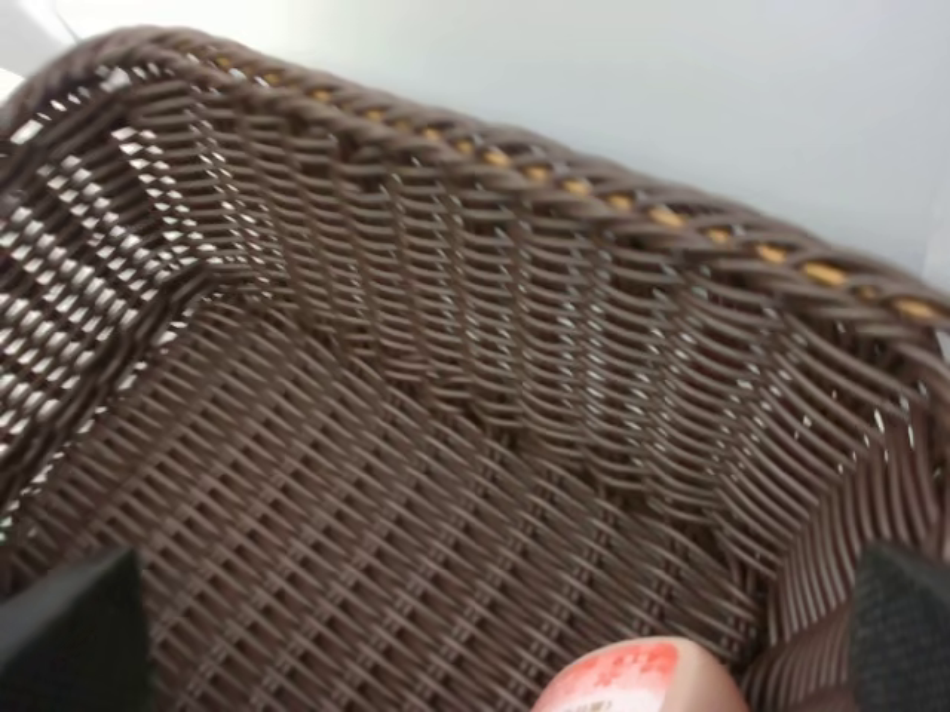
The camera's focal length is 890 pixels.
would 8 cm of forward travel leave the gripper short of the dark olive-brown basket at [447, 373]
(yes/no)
Yes.
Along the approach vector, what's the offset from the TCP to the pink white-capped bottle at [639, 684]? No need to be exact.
About 0.05 m.
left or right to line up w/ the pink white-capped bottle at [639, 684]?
Right.
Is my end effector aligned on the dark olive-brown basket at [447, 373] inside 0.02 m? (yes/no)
No.
